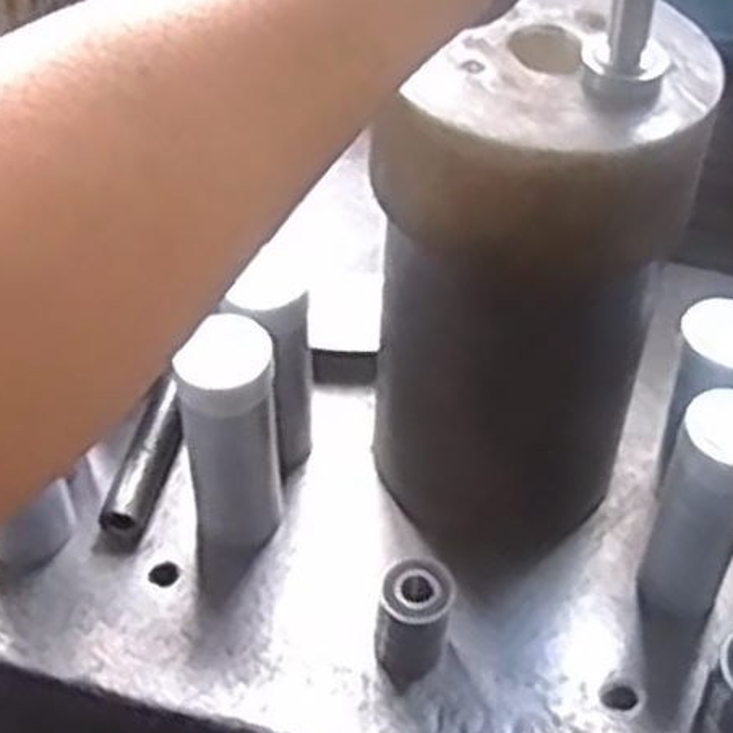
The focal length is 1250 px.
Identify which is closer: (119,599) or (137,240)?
(137,240)

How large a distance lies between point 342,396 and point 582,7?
0.269 m

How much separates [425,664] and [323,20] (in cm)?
36.5

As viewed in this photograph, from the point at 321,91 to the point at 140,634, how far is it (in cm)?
36.1

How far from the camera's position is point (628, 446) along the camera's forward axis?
2.297 feet

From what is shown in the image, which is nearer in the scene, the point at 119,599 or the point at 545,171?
the point at 545,171

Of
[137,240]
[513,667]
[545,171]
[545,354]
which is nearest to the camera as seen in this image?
[137,240]

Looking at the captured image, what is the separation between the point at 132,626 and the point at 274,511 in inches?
3.30

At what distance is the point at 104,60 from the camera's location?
0.293 metres

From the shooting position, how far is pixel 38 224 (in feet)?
0.881

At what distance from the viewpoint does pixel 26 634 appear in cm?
61.1

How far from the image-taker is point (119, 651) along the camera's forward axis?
60.9cm

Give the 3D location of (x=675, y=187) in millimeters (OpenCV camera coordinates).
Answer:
(124, -72, 489)

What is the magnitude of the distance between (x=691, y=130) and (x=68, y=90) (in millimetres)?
278

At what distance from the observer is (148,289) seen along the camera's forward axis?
0.947ft

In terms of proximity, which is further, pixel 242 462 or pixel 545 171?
pixel 242 462

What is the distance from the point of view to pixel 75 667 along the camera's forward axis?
23.63 inches

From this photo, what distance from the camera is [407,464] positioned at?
0.644 meters

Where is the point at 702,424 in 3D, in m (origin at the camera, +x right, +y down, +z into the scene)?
(0.149, 0.025, 0.550)

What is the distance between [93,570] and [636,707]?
0.267 metres

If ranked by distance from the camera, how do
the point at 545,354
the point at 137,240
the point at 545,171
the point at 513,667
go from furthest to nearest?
the point at 513,667 → the point at 545,354 → the point at 545,171 → the point at 137,240

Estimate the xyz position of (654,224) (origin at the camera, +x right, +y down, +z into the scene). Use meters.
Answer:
(0.118, -0.058, 0.503)

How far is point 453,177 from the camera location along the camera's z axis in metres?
0.488
